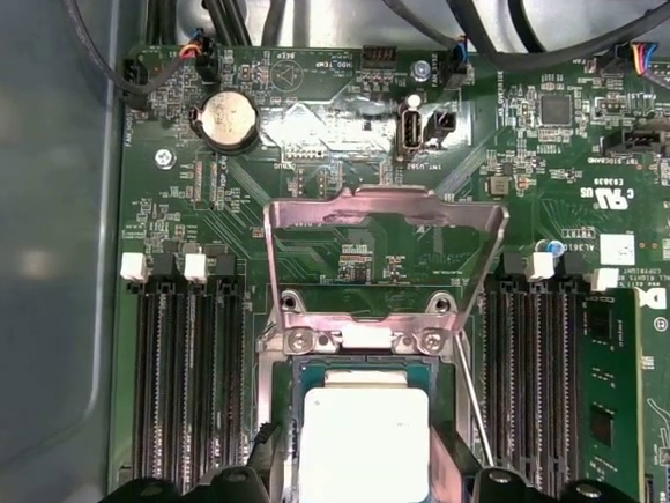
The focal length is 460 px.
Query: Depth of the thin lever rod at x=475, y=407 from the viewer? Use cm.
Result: approximately 16.3 cm
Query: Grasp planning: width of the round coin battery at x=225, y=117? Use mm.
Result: approximately 22 mm
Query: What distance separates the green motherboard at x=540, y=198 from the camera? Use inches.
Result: approximately 6.7 in
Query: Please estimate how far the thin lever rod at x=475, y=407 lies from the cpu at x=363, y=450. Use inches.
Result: approximately 1.7 in
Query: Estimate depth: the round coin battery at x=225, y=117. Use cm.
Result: approximately 16.5 cm
